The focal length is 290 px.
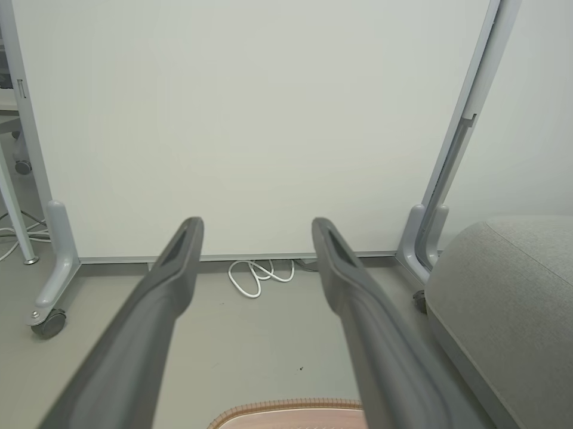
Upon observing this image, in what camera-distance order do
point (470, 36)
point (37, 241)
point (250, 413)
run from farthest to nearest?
point (37, 241) → point (470, 36) → point (250, 413)

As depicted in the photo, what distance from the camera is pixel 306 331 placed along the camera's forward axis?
0.722 metres

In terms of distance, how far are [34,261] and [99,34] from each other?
2.256ft

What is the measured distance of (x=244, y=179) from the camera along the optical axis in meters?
0.716

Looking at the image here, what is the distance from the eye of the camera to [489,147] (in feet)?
2.651

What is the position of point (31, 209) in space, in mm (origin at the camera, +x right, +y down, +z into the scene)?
(-1008, -19, 1065)

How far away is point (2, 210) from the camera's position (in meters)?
0.999

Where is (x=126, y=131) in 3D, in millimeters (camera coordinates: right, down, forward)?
(-349, -182, 605)

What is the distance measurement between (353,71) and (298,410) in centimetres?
64.8

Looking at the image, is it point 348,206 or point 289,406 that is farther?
point 348,206

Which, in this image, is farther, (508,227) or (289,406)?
(508,227)

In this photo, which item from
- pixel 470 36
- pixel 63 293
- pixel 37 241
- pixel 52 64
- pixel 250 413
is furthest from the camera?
pixel 37 241

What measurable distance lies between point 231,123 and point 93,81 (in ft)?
0.945

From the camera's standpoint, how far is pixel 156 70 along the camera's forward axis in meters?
0.560

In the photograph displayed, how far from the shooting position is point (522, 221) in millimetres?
574

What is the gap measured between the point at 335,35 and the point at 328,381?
721mm

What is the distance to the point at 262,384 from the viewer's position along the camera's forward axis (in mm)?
593

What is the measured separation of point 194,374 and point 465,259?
23.19 inches

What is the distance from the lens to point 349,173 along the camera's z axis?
767 millimetres

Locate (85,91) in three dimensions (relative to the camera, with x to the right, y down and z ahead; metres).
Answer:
(-0.409, -0.251, 0.550)

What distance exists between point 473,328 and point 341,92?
54.5 cm

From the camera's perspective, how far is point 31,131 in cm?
56.4

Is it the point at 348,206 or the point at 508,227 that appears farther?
the point at 348,206
